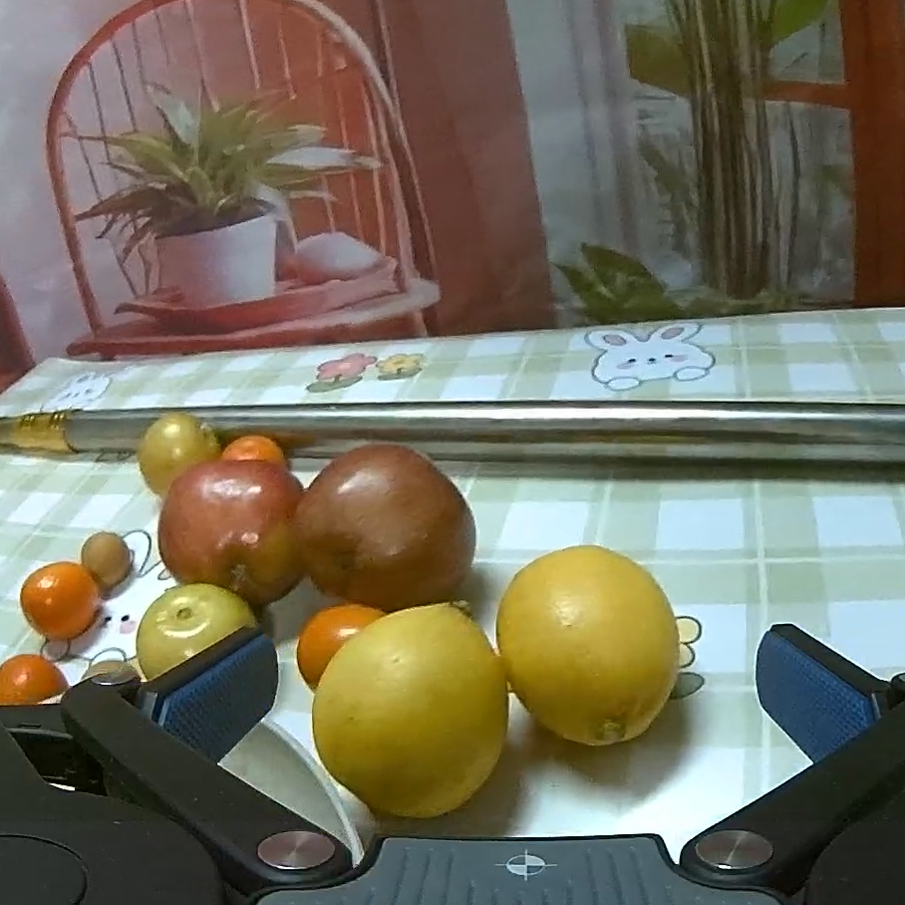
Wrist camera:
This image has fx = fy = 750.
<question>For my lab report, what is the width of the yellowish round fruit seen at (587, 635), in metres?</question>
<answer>Close to 0.050 m.</answer>
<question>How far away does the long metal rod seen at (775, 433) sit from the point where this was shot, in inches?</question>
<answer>12.2 in or so.</answer>
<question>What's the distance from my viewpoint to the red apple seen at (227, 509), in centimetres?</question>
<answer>Roughly 27.5 cm from the viewpoint.</answer>
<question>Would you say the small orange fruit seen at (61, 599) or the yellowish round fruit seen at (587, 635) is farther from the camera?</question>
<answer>I think the small orange fruit.</answer>
